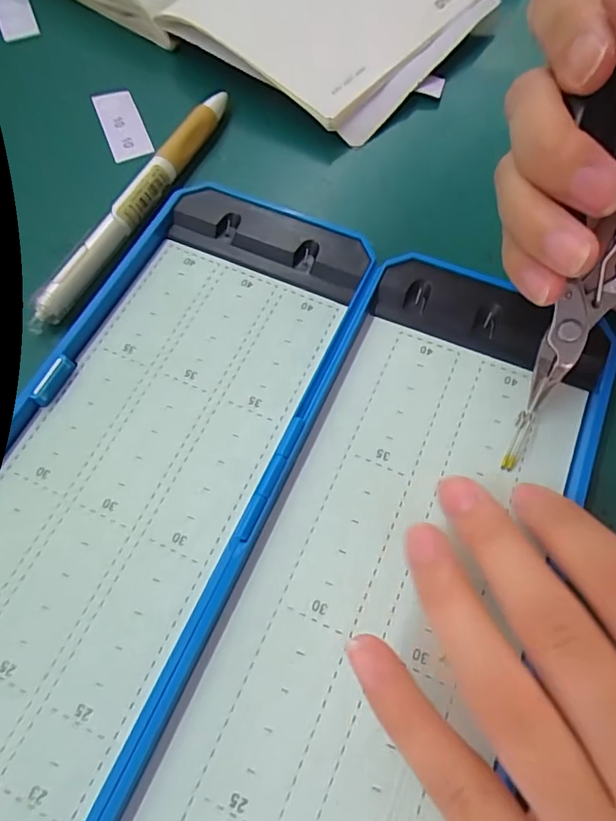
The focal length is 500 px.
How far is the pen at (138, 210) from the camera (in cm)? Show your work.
Edges: (227, 93), (34, 326)
Physical size parallel to the image plane ≈ 12.5 cm
Size in the image = √((227 − 34)² + (326 − 93)²) = 303 px
Depth = focal length × physical size / size in the image = 500 × 12.5 / 303 = 20.6 cm
